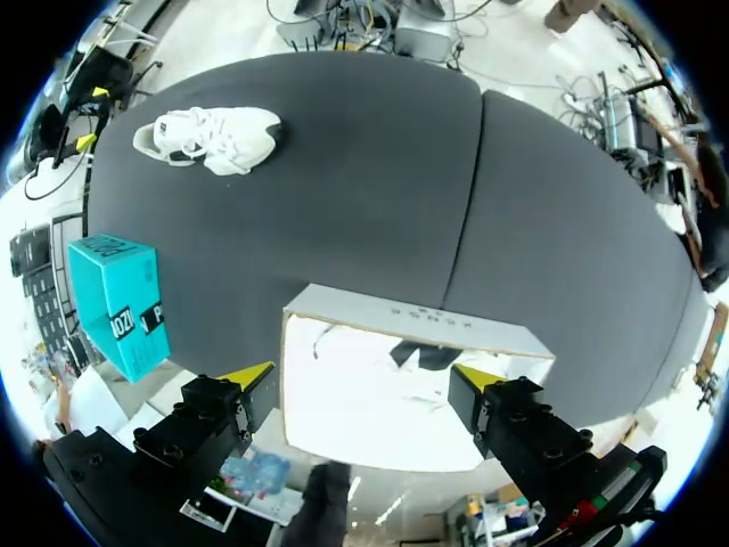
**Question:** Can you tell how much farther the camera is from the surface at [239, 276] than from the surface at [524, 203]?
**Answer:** ~0.078 m

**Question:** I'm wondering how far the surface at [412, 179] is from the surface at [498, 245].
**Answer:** ~0.160 m

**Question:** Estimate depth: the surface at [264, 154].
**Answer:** ~0.284 m

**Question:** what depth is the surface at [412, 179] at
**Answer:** ~0.310 m

